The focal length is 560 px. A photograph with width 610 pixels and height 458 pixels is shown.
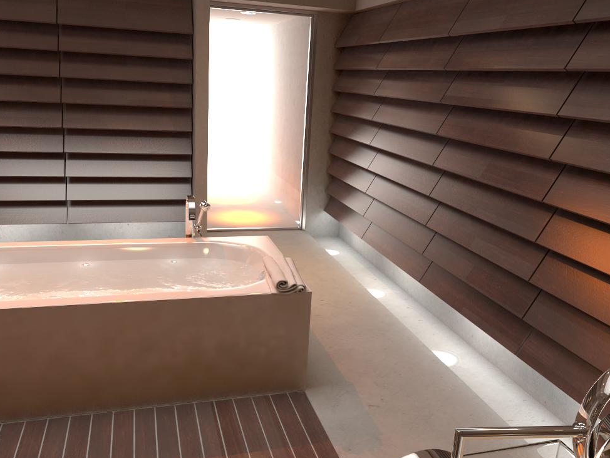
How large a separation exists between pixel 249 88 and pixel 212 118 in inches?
16.8

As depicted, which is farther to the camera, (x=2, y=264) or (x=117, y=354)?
(x=2, y=264)

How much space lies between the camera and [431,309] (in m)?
3.78

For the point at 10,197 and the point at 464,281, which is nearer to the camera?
the point at 464,281

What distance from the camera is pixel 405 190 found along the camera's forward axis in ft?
12.8

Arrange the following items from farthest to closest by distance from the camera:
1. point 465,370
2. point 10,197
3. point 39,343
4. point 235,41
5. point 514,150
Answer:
point 235,41
point 10,197
point 465,370
point 514,150
point 39,343

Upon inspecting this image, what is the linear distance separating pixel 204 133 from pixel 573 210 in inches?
114

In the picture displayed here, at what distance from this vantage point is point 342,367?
2867 millimetres

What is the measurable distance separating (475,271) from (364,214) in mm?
1492

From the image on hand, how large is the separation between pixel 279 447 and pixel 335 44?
12.3 feet

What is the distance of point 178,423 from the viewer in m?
2.33

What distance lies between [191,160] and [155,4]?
4.11 feet

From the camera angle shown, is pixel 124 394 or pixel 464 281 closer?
pixel 124 394

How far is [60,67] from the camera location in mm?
4148

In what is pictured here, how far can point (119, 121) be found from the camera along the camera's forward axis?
14.3ft

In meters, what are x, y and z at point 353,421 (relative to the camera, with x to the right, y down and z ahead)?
(0.21, 0.84, 2.41)

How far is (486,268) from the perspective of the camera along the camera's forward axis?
2979 millimetres

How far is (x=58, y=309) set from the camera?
7.25 ft

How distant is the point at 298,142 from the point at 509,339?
117 inches

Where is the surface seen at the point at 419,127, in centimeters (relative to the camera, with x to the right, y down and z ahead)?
(73, -65, 354)

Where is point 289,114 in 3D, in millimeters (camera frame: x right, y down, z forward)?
(-141, -1044, 5076)

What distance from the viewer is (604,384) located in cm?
54

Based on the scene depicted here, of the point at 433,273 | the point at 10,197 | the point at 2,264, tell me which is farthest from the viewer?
the point at 10,197
